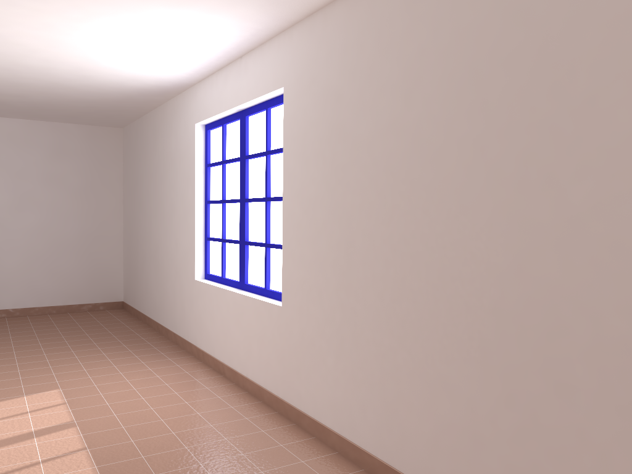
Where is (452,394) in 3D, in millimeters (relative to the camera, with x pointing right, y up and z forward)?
(572, -663, 2302)

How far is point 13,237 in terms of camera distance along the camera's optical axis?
6.91m

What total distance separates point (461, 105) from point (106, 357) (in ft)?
13.3

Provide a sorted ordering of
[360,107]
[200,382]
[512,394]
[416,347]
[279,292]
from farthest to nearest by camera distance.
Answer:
[200,382] > [279,292] > [360,107] > [416,347] > [512,394]

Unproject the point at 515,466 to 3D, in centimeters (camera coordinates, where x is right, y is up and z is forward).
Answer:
(74, -85, 203)

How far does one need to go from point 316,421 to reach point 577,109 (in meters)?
2.24

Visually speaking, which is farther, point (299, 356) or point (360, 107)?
point (299, 356)

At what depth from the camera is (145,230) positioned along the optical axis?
6.58 m

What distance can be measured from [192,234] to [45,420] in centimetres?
211

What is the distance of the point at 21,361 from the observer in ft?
15.8

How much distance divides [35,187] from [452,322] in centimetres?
638

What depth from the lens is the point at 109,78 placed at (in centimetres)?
479

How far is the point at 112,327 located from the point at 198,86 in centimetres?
307

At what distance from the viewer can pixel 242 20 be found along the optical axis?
11.0 ft

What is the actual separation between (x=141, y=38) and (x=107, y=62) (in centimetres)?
75

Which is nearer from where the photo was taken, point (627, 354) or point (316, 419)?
point (627, 354)

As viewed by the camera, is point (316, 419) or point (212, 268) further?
point (212, 268)

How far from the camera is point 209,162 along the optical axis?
504cm

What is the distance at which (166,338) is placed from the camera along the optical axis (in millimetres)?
5788

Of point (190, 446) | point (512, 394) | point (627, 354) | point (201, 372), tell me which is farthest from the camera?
point (201, 372)

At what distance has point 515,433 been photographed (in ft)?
6.66

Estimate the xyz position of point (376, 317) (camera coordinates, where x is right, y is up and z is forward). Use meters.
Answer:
(0.30, -0.40, 2.74)

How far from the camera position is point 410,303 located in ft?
8.28
